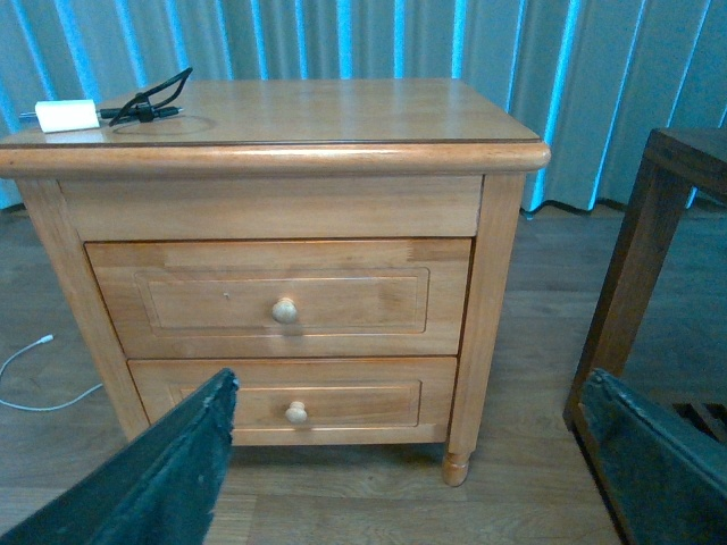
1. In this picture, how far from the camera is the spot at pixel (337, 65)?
About 1340mm.
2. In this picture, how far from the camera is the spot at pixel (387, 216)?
About 419mm.
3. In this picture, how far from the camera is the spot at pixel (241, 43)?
About 1312mm.
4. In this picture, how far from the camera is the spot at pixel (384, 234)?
About 430mm.
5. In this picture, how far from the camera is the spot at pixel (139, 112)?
About 443mm.
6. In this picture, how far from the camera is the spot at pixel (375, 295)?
About 469mm.
